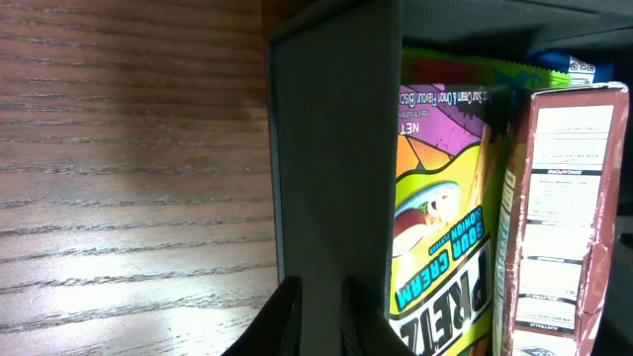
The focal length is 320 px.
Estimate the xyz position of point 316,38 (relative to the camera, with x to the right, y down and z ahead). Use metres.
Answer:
(-0.001, -0.041, 0.094)

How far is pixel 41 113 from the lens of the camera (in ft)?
0.347

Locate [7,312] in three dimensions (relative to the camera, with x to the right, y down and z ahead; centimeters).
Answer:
(-11.3, 4.9, 11.5)

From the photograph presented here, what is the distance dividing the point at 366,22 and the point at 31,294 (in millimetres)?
147

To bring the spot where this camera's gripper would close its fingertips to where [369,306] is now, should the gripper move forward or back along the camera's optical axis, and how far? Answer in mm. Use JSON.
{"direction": "back", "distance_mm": 22}

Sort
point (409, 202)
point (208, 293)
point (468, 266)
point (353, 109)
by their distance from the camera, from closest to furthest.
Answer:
point (353, 109), point (409, 202), point (468, 266), point (208, 293)

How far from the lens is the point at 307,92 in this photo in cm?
10.4

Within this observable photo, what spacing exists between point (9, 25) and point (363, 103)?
112 millimetres

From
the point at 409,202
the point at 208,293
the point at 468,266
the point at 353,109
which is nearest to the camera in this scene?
the point at 353,109

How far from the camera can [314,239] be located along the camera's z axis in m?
0.114

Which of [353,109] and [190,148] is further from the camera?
[190,148]

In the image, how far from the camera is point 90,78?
10.9 centimetres

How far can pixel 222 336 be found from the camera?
155 millimetres

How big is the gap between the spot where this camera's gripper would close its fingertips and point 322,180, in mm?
34

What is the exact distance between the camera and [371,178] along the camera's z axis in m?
0.079

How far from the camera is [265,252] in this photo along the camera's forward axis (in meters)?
0.155

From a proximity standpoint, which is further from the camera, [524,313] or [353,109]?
[524,313]

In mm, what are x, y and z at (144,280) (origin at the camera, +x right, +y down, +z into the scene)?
(-73, 43, 133)

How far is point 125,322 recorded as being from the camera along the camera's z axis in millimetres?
134

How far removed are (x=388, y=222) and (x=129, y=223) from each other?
0.104m

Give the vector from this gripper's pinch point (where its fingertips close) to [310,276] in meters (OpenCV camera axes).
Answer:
(-0.003, 0.003, 0.026)

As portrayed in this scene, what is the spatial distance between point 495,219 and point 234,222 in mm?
110

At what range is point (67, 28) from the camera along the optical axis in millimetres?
104

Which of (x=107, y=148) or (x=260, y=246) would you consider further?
(x=260, y=246)

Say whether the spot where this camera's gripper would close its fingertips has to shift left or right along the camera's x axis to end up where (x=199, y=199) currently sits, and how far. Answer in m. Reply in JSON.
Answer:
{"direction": "left", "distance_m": 0.050}

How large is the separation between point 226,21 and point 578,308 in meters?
0.168

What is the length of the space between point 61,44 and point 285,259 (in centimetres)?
11.5
